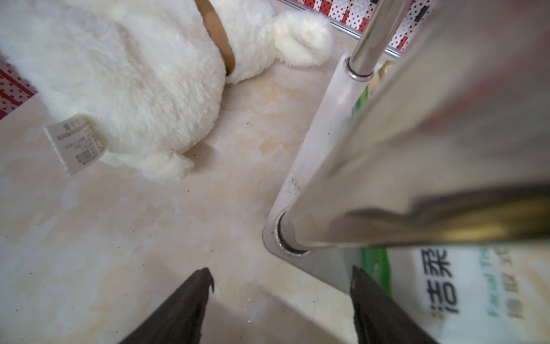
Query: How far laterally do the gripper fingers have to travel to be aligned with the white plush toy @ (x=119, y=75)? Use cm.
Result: left 9.5 cm
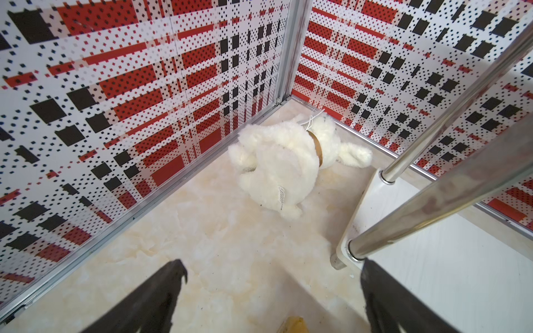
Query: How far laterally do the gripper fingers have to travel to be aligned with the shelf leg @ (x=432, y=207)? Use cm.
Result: right 14.0 cm
